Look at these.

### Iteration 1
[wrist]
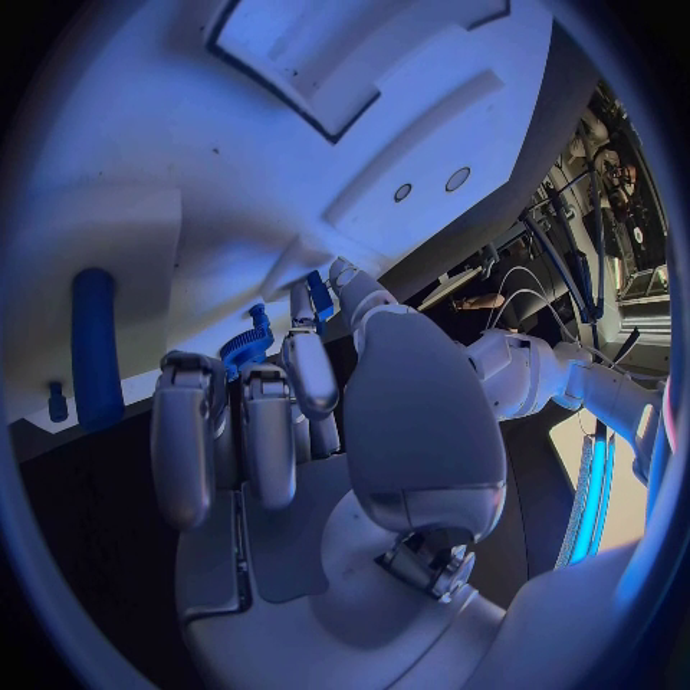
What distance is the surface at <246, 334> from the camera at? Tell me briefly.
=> That's 7.0 in.
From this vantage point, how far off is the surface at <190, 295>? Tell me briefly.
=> The surface at <190, 295> sits about 3.5 in away.
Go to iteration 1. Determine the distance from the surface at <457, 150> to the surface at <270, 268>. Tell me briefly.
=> Approximately 5.0 in.

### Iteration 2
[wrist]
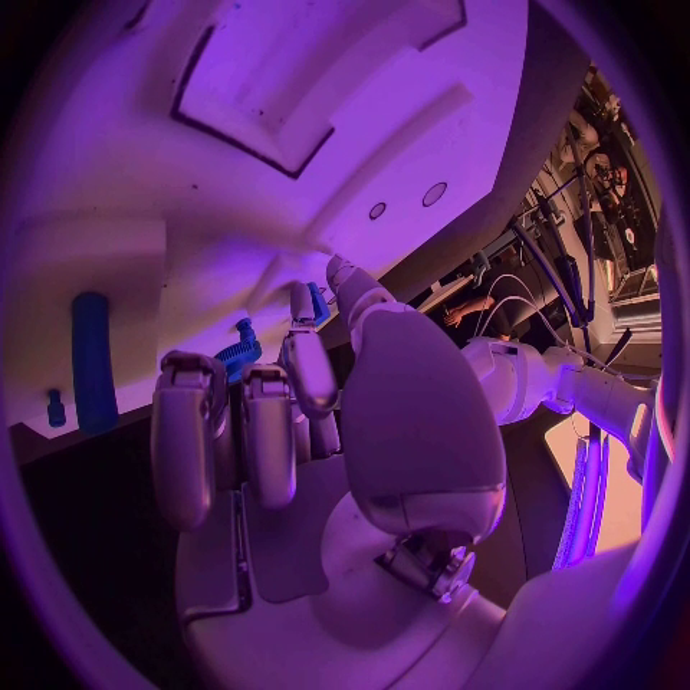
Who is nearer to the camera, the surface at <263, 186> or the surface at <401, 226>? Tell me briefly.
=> The surface at <263, 186> is nearer the lens.

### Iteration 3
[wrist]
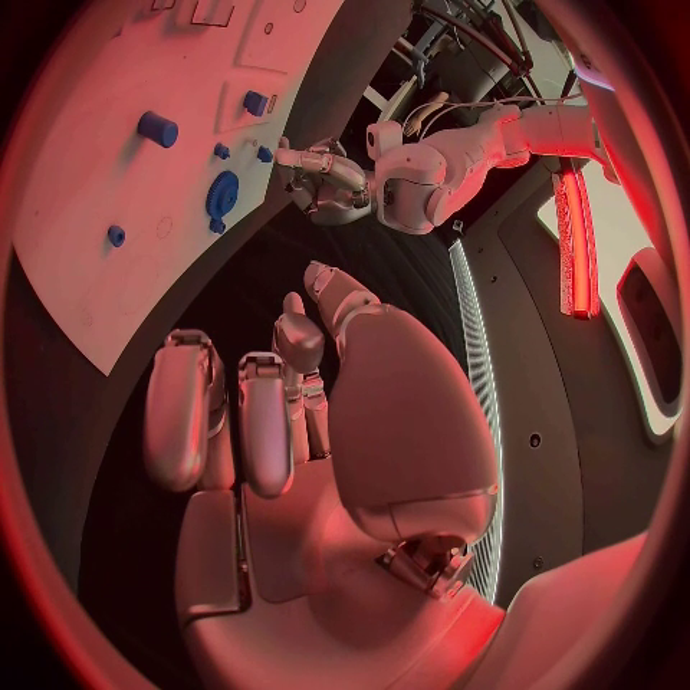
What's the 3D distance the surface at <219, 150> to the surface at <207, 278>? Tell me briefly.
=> Roughly 9.7 in.
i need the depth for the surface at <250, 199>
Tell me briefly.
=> Somewhere near 12.8 in.

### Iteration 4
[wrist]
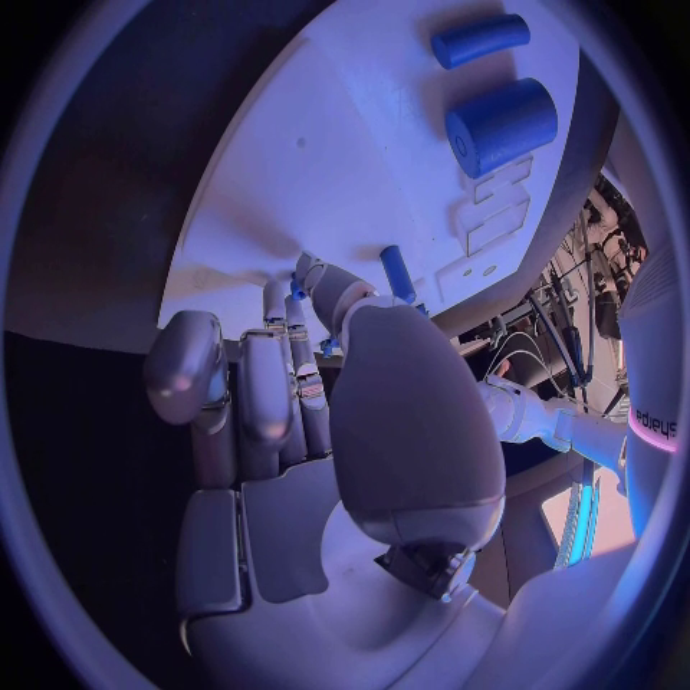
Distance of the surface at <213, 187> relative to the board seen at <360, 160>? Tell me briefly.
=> The distance is about 2.9 in.
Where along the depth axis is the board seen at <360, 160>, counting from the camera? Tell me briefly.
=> 3.3 in from the camera.
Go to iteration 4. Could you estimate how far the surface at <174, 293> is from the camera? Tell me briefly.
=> Close to 5.0 in.
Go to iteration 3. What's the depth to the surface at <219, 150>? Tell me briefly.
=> The surface at <219, 150> sits about 6.4 in away.
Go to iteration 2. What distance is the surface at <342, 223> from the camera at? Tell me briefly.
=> Its depth is about 4.0 in.
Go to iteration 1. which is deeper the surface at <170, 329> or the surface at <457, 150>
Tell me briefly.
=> It's the surface at <170, 329>.
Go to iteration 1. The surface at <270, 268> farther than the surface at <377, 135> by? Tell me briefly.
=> Approximately 2.0 in.
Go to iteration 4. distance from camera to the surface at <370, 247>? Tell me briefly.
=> I'd estimate 5.6 in.
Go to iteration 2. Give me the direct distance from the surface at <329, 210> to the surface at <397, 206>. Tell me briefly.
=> Roughly 1.9 in in a straight line.
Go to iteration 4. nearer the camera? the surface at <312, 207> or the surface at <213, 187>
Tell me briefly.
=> It looks like the surface at <213, 187> is nearer.
